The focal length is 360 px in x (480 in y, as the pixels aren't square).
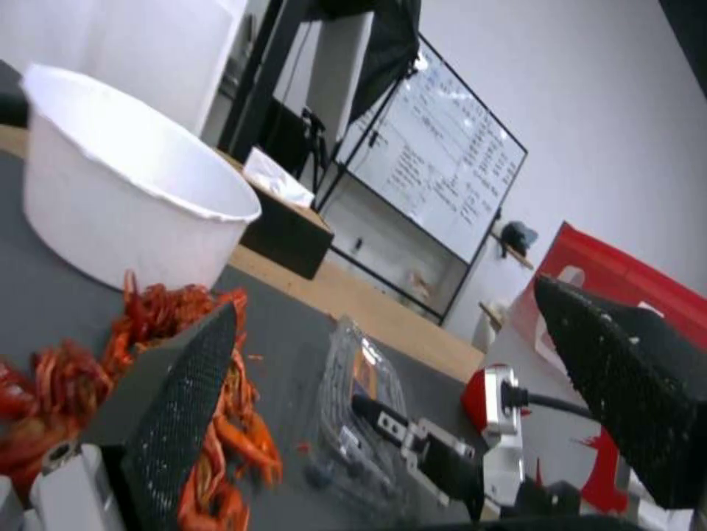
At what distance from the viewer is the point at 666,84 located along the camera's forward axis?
129.21 inches

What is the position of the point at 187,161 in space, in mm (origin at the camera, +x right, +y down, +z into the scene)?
(-230, -111, 493)

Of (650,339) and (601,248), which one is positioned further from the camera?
(601,248)

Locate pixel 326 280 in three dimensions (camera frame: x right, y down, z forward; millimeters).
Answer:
(-55, 18, 730)

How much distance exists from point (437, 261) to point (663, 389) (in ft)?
11.32

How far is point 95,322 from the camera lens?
0.981ft

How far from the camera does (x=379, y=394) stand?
42.4 cm

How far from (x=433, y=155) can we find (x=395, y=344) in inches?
88.51

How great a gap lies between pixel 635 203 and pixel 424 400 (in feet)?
13.61

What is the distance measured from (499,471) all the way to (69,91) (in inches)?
19.90

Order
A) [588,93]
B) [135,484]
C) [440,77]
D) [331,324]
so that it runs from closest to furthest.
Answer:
[135,484], [331,324], [440,77], [588,93]

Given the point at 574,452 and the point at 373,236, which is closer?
the point at 574,452

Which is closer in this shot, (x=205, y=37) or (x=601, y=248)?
(x=601, y=248)

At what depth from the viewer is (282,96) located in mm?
2364

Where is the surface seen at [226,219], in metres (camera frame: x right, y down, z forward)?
(-0.125, -0.037, 0.353)

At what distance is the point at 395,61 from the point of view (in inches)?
54.73

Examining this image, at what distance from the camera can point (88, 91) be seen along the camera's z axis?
40.0 cm

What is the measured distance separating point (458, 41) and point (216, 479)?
2910mm

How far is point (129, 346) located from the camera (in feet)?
0.90

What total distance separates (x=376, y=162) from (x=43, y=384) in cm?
250.9

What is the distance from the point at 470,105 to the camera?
2705 millimetres

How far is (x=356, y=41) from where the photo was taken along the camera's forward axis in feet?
3.77

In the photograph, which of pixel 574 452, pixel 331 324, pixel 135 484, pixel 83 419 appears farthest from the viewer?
pixel 331 324
